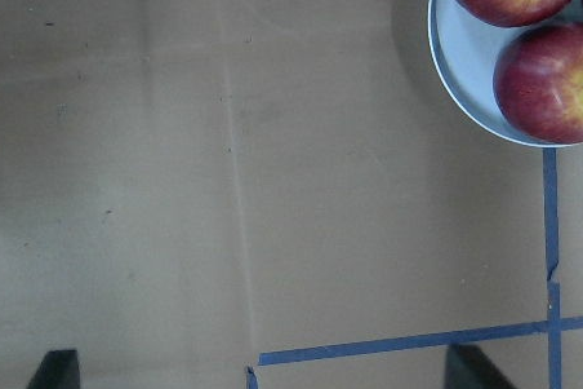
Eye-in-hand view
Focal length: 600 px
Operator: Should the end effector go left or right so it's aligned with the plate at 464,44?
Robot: right
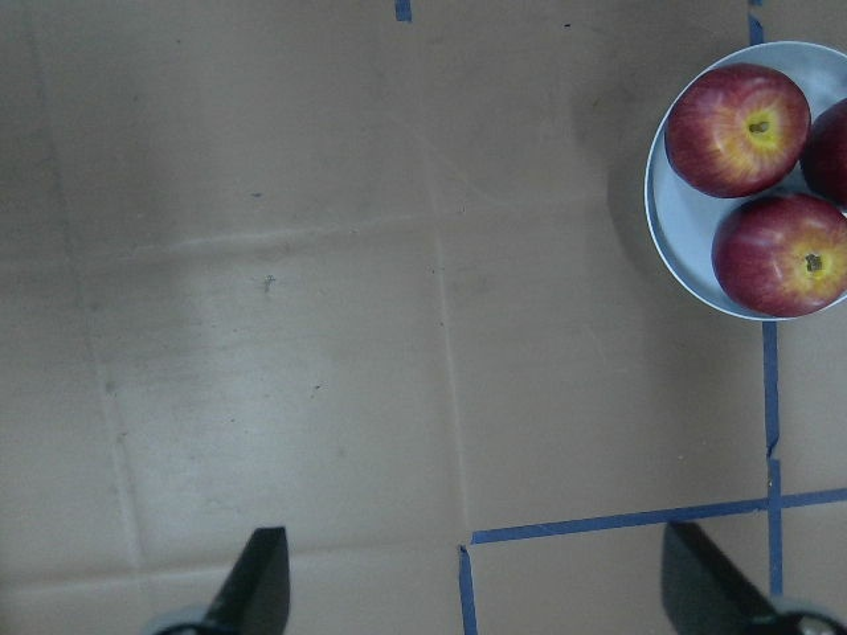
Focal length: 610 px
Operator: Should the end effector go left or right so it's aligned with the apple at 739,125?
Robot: right
